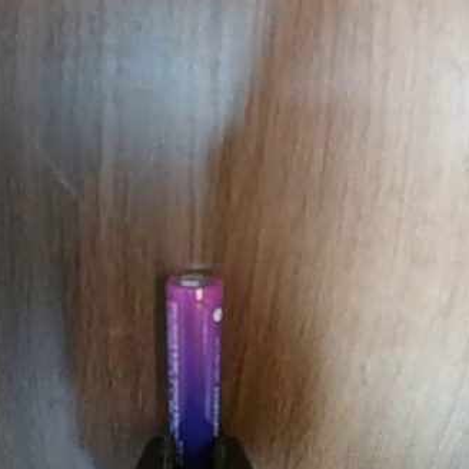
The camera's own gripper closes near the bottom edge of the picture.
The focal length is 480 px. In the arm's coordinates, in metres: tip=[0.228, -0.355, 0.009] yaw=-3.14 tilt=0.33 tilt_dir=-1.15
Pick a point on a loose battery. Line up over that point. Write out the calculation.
Loose battery: pixel (193, 352)
Spot straight below the gripper: (193, 458)
Error right in the image ~ 0.000 m
Error up in the image ~ 0.027 m
Image right, in the arm's axes = (cos(yaw), sin(yaw)) = (cos(-3.14), sin(-3.14)) = (-1.000, -0.002)
Image up, in the arm's axes = (-sin(yaw), cos(yaw)) = (0.002, -1.000)
Move = error right * image right + error up * image up = 0.000 * (-1.000, -0.002) + 0.027 * (0.002, -1.000) = (0.000, -0.027) m
New position = tip + move = (0.228, -0.355) + (0.000, -0.027) = (0.228, -0.382) m
Distance to move = sqrt(0.000**2 + (-0.027)**2) = 0.027 m
Lined up already (within 0.02 m)? 0.027 >= 0.02, so no
